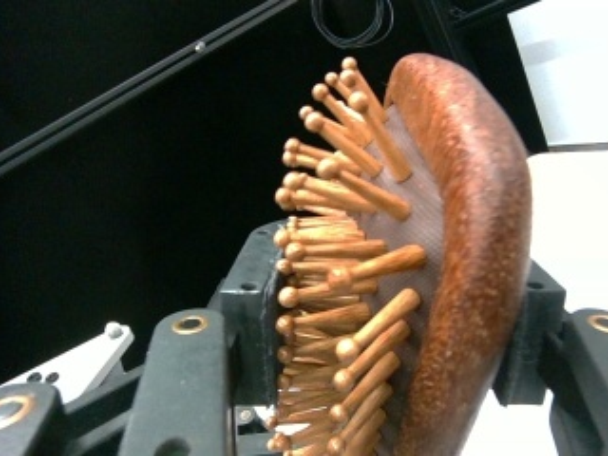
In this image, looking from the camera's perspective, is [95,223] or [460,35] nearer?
[95,223]

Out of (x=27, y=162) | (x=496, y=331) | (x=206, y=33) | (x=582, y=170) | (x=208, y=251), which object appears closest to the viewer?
(x=496, y=331)

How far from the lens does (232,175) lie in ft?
4.033

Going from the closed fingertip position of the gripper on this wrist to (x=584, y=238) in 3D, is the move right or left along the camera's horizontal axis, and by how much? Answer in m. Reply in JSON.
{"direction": "right", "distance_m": 0.226}

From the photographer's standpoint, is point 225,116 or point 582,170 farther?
point 225,116

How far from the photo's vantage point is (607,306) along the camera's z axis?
0.274 metres

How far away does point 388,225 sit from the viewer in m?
0.086

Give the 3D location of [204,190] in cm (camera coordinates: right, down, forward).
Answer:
(-27.9, -10.5, 119.8)

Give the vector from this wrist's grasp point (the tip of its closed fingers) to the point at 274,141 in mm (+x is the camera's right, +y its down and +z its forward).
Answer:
(-106, -270, 1161)

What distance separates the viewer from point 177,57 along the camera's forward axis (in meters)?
1.072

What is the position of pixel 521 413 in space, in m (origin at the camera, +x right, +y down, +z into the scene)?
(0.138, 0.118, 0.250)

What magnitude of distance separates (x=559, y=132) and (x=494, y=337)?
1.713 meters

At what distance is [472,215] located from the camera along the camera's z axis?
0.061 metres

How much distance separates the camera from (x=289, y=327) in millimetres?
85

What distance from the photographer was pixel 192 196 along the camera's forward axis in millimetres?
1187

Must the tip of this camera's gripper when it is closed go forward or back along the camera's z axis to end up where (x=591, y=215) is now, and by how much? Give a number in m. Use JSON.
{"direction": "forward", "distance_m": 0.245}

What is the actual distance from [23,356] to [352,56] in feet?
4.135

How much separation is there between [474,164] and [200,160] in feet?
3.839

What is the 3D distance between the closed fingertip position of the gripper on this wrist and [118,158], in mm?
1111

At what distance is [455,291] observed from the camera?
0.062 metres

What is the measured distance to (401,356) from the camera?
79 millimetres

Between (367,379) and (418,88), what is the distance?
0.057m

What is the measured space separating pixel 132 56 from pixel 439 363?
3.920ft

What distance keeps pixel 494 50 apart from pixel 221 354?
55.80 inches

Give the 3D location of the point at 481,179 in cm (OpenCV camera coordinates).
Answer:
(2.7, -0.7, 6.1)

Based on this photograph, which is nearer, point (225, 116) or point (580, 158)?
point (580, 158)

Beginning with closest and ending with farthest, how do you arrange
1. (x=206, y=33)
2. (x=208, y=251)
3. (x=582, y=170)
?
(x=582, y=170)
(x=206, y=33)
(x=208, y=251)
